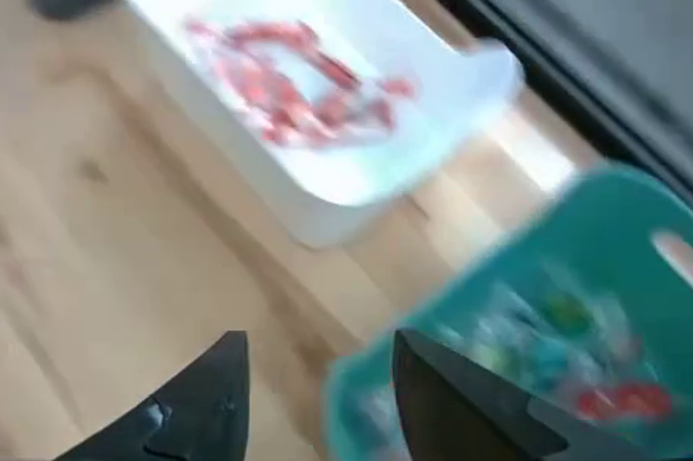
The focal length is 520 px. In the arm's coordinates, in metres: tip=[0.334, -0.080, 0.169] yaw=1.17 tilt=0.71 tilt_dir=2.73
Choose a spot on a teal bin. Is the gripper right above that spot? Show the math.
Teal bin: pixel (606, 306)
Going straight down, the gripper lands at: (302, 421)
Gap right in the image ≈ 0.174 m
Gap up in the image ≈ 0.063 m
Image right, in the arm's axes = (cos(yaw), sin(yaw)) = (cos(1.17), sin(1.17)) = (0.390, 0.921)
Image up, in the arm's axes = (-sin(yaw), cos(yaw)) = (-0.921, 0.390)
Move = gap right × image right + gap up × image up = 0.174 × (0.390, 0.921) + 0.063 × (-0.921, 0.390) = (0.010, 0.185) m
Goal = tip + move = (0.334, -0.080) + (0.010, 0.185) = (0.344, 0.105) m
Length of the move = √(0.010² + 0.185²) = 0.185 m
Lined up (within 0.02 m)? 0.185 ≥ 0.02, so no
